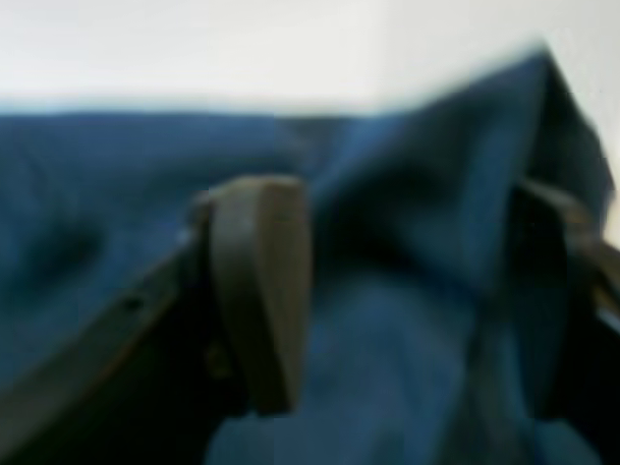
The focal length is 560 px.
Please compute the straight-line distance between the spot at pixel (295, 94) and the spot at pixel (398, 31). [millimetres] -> 55 millimetres
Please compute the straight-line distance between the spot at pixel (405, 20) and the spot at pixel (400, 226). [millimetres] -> 108 millimetres
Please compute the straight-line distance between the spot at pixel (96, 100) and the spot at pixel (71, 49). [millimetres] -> 29 millimetres
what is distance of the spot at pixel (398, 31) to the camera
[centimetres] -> 24.6 centimetres
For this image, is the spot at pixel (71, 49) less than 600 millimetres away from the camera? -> yes
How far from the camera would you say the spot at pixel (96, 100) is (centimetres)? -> 24.4 centimetres
